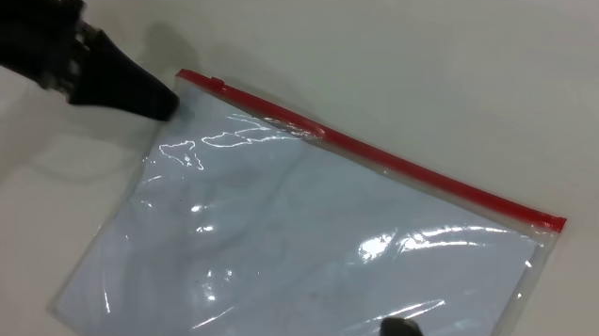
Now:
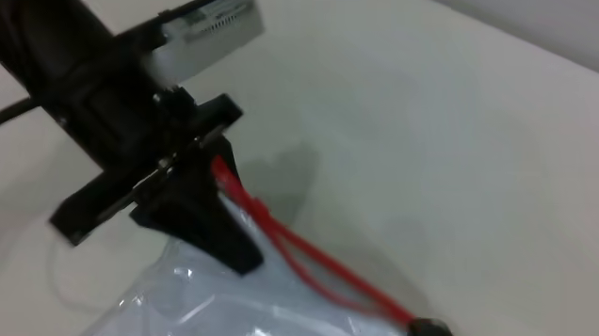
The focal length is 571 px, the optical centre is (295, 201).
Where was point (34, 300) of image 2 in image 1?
[57, 258]
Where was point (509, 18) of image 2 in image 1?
out of view
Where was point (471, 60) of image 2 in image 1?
out of view
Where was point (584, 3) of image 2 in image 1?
out of view
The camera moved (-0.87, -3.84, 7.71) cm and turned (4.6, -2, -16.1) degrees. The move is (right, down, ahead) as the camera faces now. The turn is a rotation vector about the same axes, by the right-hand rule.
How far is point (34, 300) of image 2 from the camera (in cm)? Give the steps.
Same point in image 1: (57, 258)
Lens distortion: small
Corrected for the turn = (57, 258) rotated by (-4.6, 2, 16.1) degrees = (66, 238)
Disparity in y = 238 - 300 = -62 px
Pixels from centre = 238 - 201 = 37 px
Depth = (focal length × move down - pixels from centre × move ahead) / disparity = (571 × (-3.84) - 37 × 7.71) / (-62) = (-2192.64 - 285.27) / (-62) = -2477.91 / (-62) = 40.0 cm
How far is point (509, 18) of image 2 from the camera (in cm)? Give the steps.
Same point in image 1: out of view, so can't triangulate
Depth by eye ≈ 48.3 cm
